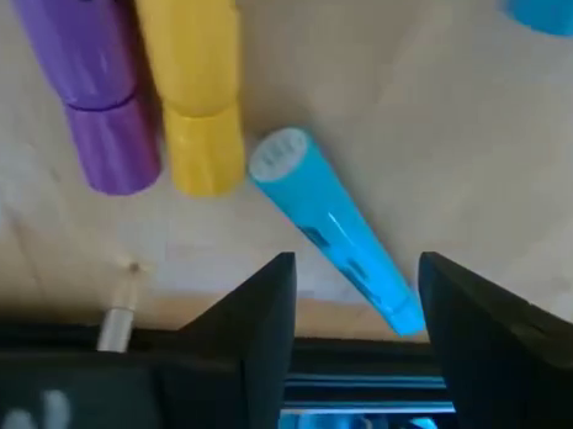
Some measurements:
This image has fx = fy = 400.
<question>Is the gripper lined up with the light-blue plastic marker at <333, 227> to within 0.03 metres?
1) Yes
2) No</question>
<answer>1</answer>
